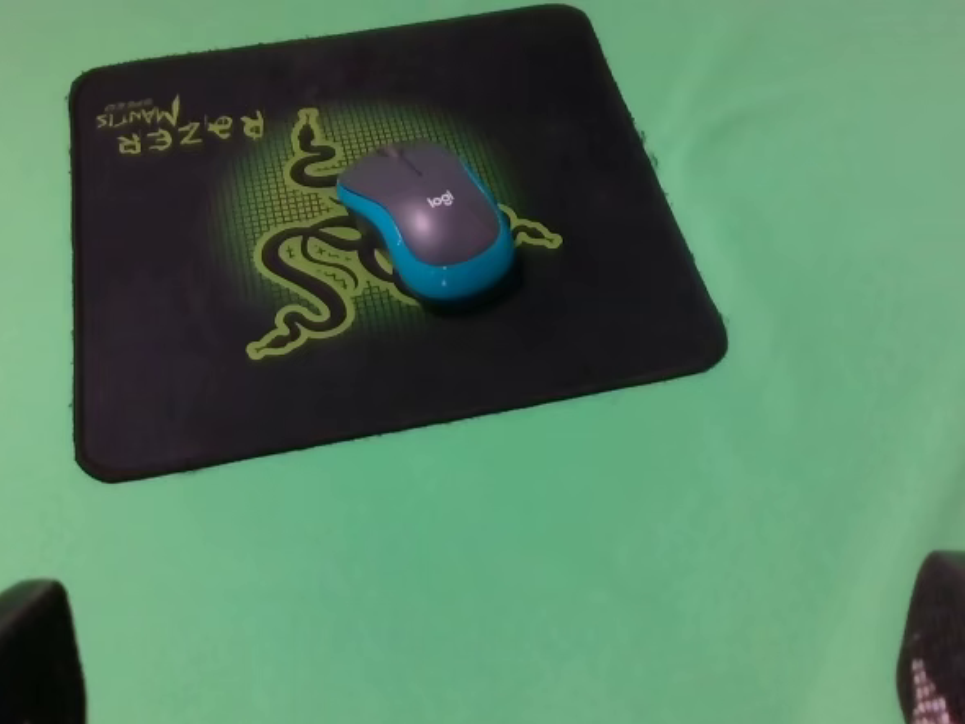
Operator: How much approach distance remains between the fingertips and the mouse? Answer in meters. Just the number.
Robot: 0.311
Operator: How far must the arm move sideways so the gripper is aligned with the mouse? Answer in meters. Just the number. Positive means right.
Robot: -0.011
